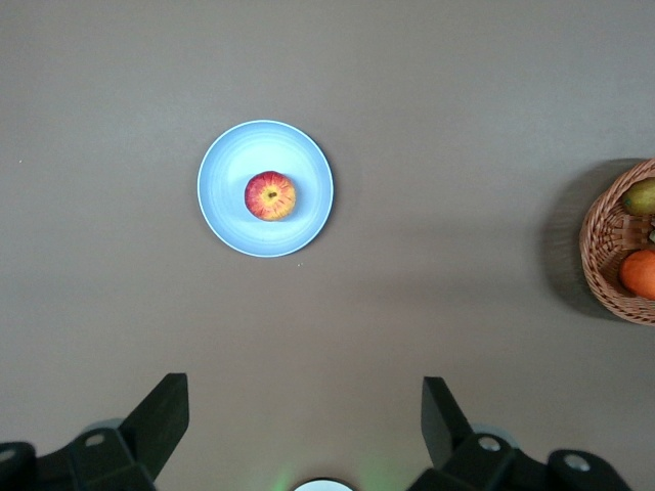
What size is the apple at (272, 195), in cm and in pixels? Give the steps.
Actual size ≈ 6.8 cm
Edge pixels: (245, 195), (295, 195)
Apparent size = 295 − 245 = 50 px
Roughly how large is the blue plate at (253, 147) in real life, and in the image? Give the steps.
Actual size ≈ 19.9 cm
Edge pixels: (265, 121), (265, 257)
Apparent size = 257 − 121 = 136 px
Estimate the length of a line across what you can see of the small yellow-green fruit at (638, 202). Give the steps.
Actual size ≈ 4.5 cm
Edge pixels: (638, 182), (638, 215)
Apparent size = 215 − 182 = 33 px
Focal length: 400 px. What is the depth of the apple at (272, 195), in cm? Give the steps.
Depth = focal length × actual size ÷ apparent size = 400 × 6.8 ÷ 50 = 54.4 cm
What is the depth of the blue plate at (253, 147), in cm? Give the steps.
Depth = focal length × actual size ÷ apparent size = 400 × 19.9 ÷ 136 = 58.5 cm
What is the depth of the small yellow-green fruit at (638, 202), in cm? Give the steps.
Depth = focal length × actual size ÷ apparent size = 400 × 4.5 ÷ 33 = 54.5 cm
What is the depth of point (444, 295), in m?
0.63
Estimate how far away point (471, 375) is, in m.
0.65
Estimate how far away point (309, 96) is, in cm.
57.7
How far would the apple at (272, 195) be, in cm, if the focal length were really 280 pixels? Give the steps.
Depth = focal length × actual size ÷ apparent size = 280 × 6.8 ÷ 50 = 38.1 cm
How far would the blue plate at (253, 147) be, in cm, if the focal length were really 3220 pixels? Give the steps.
Depth = focal length × actual size ÷ apparent size = 3220 × 19.9 ÷ 136 = 471.2 cm
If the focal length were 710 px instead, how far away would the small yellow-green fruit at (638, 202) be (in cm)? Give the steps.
Depth = focal length × actual size ÷ apparent size = 710 × 4.5 ÷ 33 = 96.8 cm
